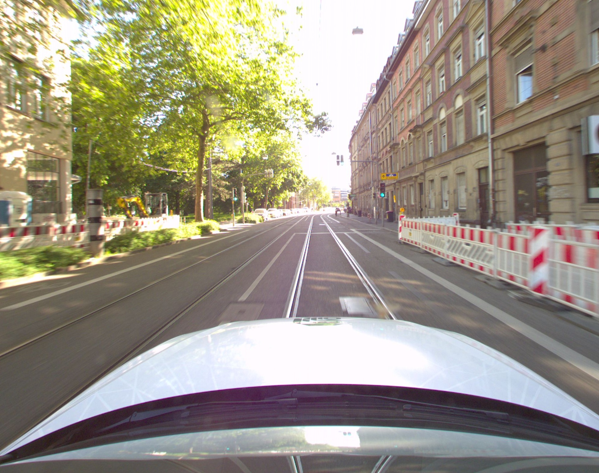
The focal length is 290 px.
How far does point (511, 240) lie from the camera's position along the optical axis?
5.24 metres

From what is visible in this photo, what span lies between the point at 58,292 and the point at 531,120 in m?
14.0

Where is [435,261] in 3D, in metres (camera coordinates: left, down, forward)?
(-3.81, 0.68, 8.10)

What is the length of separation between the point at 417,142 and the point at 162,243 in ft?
59.6

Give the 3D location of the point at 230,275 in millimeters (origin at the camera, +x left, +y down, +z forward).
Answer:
(1601, 876, 7110)

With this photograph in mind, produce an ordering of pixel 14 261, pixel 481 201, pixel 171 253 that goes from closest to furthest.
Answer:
1. pixel 14 261
2. pixel 171 253
3. pixel 481 201

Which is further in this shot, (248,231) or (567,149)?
(248,231)

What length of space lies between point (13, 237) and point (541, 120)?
1639cm

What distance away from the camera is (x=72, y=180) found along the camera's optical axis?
767 inches

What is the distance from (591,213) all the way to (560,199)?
96cm

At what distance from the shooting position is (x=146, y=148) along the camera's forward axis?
19694mm

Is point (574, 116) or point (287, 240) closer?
point (574, 116)

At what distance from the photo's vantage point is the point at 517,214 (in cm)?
1134

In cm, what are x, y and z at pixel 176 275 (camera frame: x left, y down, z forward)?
(288, 88, 719)

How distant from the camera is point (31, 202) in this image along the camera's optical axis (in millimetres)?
13242

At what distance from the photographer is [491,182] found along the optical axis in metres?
12.0

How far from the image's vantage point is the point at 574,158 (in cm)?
821

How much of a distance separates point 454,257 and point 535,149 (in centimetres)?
647

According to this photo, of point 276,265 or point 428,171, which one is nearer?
point 276,265

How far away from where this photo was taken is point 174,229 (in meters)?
16.2

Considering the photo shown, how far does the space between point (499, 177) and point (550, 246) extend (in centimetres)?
883

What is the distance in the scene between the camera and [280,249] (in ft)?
36.7

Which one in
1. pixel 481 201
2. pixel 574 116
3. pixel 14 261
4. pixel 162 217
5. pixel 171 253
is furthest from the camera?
pixel 162 217
